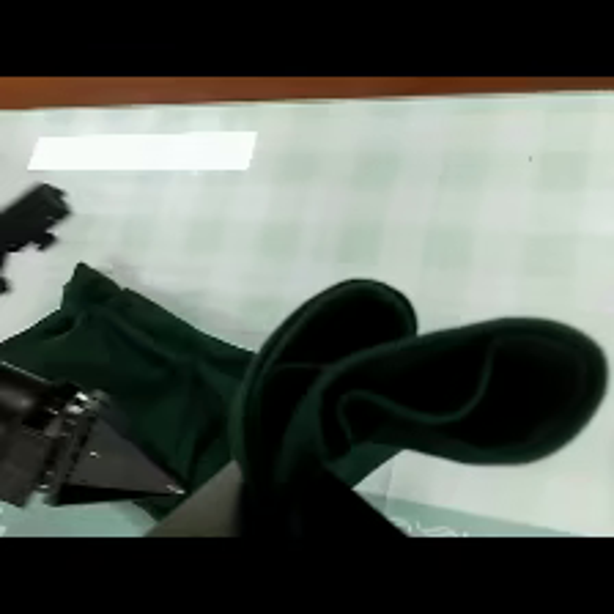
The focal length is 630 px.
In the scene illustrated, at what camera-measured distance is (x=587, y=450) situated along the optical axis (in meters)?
0.45

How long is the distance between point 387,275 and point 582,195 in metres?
0.16

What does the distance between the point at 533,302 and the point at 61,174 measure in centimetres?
51.4

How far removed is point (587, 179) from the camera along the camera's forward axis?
1.666ft

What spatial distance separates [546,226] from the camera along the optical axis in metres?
0.51

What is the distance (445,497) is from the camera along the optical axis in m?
0.47

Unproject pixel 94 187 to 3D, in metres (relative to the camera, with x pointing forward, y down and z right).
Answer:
(0.684, -0.167, -0.187)

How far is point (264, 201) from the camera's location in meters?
0.60

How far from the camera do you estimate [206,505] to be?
14.4cm

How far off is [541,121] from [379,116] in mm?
142

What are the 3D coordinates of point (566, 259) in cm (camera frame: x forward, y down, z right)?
(49.2, -6.4, 23.4)

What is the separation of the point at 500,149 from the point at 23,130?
1.782 feet

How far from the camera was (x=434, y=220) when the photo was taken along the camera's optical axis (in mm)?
540

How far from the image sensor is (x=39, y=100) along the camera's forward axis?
2.475 feet

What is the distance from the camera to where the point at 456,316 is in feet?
1.66

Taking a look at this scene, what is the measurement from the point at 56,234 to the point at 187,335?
0.22 metres

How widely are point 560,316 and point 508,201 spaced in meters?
0.11

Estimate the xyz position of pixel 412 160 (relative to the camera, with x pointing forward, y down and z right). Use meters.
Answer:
(0.567, -0.163, 0.132)
